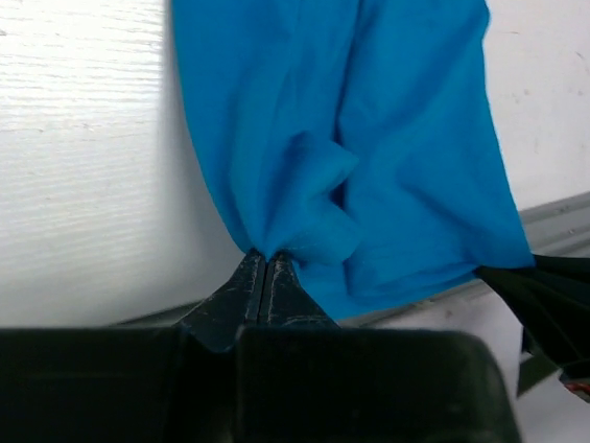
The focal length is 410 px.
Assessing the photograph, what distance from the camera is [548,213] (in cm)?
40.5

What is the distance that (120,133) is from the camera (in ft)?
0.619

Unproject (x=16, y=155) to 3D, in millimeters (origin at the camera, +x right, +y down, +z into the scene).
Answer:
(-118, -28, 168)

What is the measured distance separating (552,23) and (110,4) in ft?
1.263

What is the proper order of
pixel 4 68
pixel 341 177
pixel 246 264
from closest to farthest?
1. pixel 246 264
2. pixel 4 68
3. pixel 341 177

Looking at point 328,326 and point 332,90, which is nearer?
point 328,326

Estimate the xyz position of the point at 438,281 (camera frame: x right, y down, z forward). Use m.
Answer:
(0.083, 0.035, 0.240)

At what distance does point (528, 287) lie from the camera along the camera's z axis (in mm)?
250

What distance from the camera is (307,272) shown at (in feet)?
0.671

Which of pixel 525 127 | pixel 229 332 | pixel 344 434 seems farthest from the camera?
pixel 525 127

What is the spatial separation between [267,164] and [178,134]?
1.93 inches

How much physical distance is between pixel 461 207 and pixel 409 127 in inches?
2.19

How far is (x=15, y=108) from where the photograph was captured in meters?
0.165

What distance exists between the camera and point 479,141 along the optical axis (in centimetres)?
25.7

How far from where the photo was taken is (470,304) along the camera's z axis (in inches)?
13.71

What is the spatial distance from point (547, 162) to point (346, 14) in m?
0.283

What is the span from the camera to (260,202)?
0.583 ft

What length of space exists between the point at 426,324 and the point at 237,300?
0.257 m

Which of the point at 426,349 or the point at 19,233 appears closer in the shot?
the point at 426,349

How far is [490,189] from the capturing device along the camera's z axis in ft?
0.823

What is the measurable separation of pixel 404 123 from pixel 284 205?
97 millimetres

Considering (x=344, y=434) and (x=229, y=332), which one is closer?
(x=344, y=434)

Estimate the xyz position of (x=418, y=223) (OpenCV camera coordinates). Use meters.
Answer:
(0.070, 0.001, 0.237)
